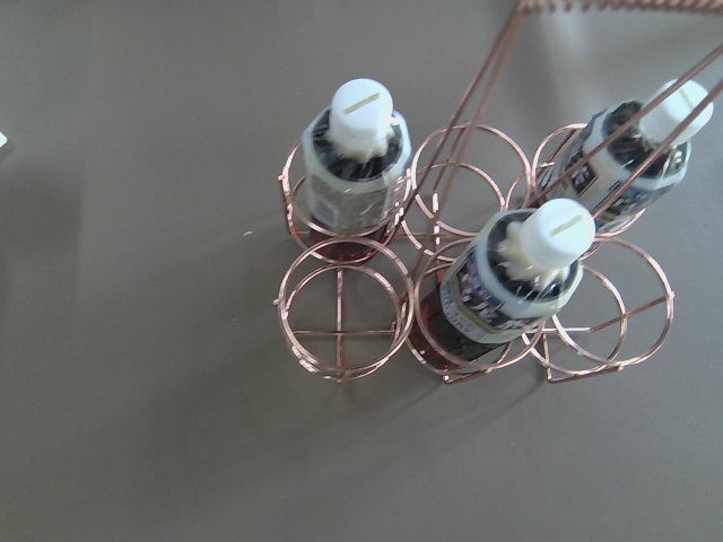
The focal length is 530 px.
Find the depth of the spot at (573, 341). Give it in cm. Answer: About 43.9 centimetres.
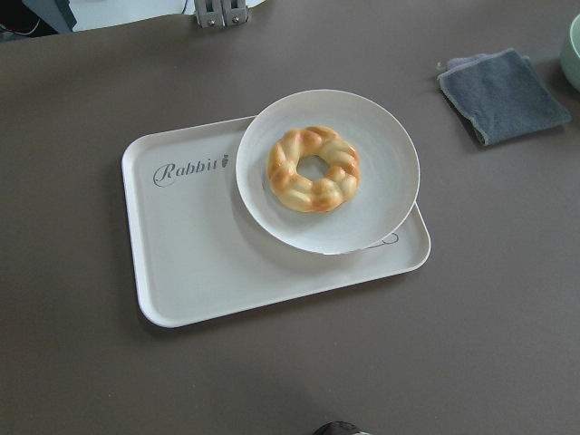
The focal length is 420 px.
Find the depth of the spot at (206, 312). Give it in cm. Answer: About 41.7 centimetres.
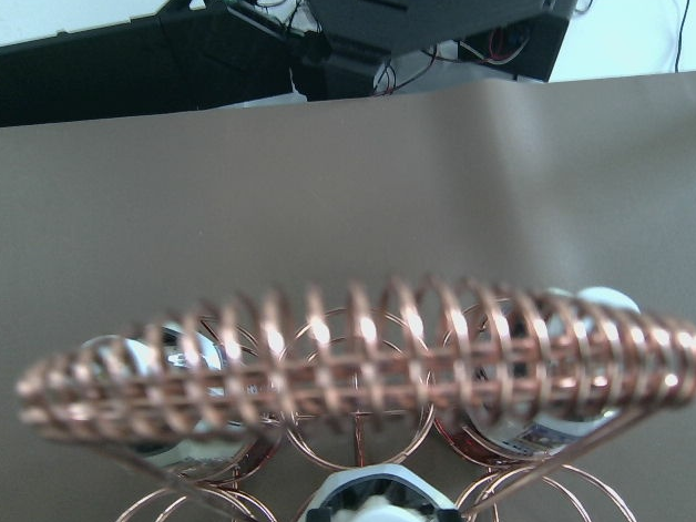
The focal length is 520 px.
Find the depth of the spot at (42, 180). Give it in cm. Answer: About 45.2 centimetres.
